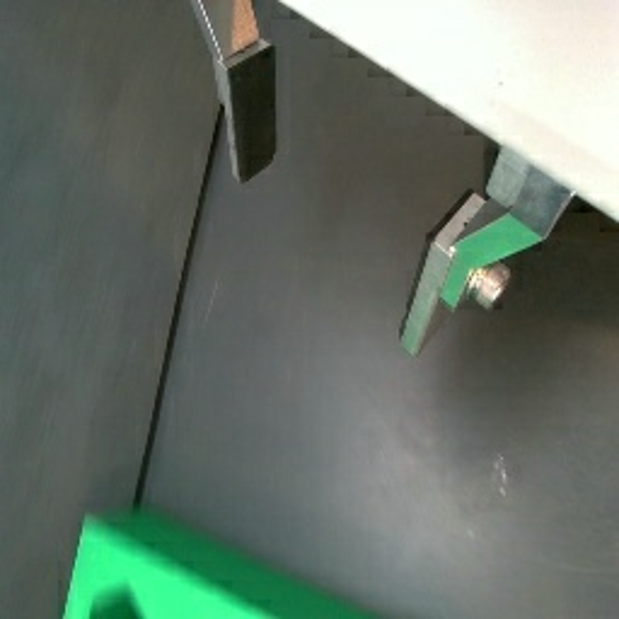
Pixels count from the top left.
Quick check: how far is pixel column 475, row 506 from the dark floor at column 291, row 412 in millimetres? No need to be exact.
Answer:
115 mm
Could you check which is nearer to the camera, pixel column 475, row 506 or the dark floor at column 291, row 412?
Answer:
pixel column 475, row 506
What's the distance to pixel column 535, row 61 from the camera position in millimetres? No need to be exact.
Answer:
61 mm
